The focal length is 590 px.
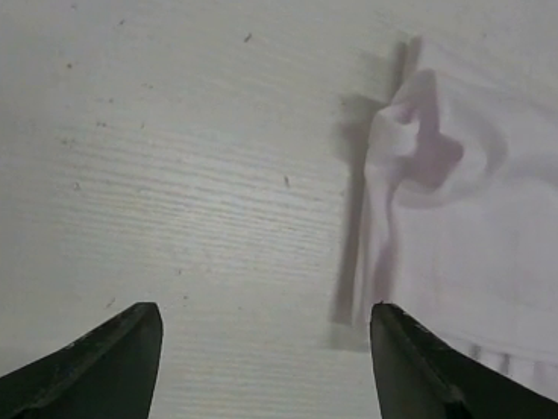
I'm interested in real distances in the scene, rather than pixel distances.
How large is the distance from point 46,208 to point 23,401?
143 mm

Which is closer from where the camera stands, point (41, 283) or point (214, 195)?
point (41, 283)

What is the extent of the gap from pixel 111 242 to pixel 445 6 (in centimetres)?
21.9

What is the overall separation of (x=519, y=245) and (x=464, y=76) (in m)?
0.10

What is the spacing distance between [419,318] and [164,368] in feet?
0.42

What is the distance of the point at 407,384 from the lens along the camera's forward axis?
0.11 metres

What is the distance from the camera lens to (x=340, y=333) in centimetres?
26.7

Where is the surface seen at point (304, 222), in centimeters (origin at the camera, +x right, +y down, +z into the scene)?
(1.1, 0.6, 26.6)

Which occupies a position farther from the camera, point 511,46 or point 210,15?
point 511,46

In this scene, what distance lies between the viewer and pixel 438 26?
32.0 centimetres

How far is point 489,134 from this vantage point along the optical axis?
0.32 m

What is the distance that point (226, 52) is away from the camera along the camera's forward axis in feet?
0.85

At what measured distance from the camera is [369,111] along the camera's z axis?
291 millimetres

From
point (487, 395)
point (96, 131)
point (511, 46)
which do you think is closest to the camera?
point (487, 395)

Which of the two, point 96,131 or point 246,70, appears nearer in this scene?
point 96,131

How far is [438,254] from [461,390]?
22.2 cm

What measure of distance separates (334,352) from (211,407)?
0.06 metres

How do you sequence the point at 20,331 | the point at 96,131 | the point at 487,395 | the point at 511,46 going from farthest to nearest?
1. the point at 511,46
2. the point at 96,131
3. the point at 20,331
4. the point at 487,395

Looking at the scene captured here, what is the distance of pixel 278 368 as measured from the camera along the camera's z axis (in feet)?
0.82

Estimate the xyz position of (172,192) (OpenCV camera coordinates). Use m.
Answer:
(-0.043, -0.007, 0.239)

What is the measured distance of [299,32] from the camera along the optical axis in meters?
0.28

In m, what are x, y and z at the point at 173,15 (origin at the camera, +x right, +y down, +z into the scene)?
(-0.043, -0.079, 0.249)

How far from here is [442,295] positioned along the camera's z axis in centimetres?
29.7
